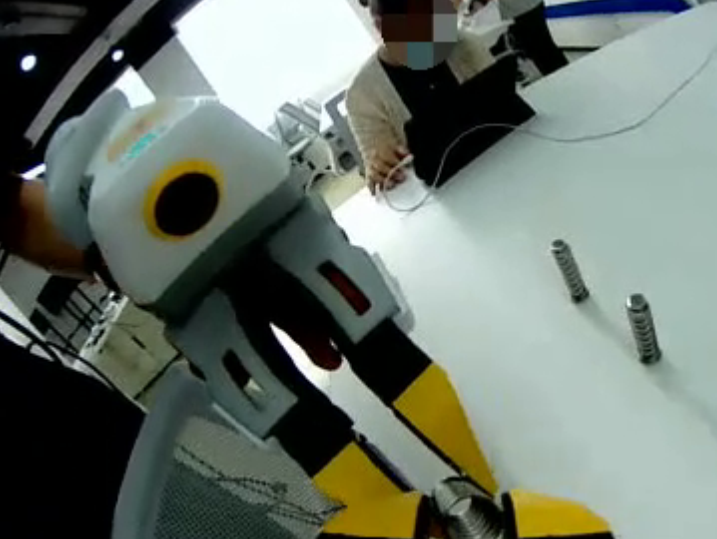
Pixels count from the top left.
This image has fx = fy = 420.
Give the depth of the point at (x=258, y=422) relative to the camera. (Unit: meters)
0.14 m
Give the depth of the point at (x=326, y=48) relative to the camera. (Unit: meters)
3.95 m
Give the depth of the point at (x=164, y=30) relative to the camera. (Unit: meters)
3.63 m
Give the depth of the point at (x=252, y=48) relative to the camera. (Unit: meters)
3.87 m
Give the depth of the point at (x=524, y=152) relative to the camera. (Unit: meters)
0.55 m
Give the depth of the point at (x=672, y=2) relative to the camera. (Unit: meters)
1.70 m
